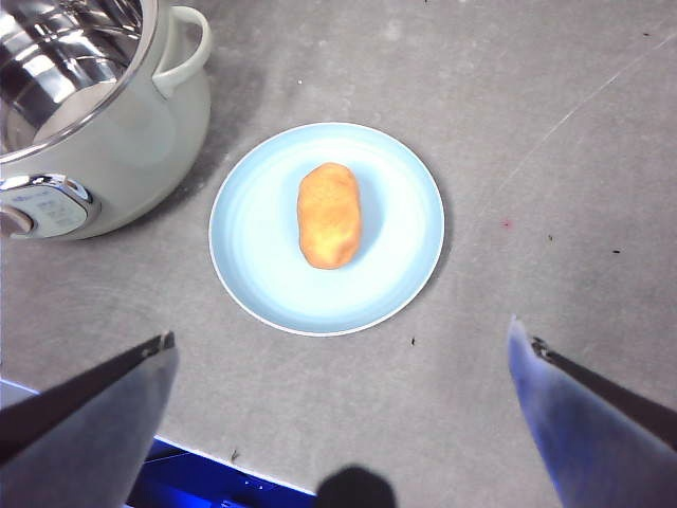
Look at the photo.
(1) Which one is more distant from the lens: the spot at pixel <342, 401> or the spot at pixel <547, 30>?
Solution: spot at pixel <547, 30>
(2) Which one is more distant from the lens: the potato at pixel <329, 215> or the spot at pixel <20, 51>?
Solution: spot at pixel <20, 51>
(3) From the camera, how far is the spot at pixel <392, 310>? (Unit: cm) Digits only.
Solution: 37.6
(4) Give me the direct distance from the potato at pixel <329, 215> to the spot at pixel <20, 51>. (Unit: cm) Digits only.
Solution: 34.0
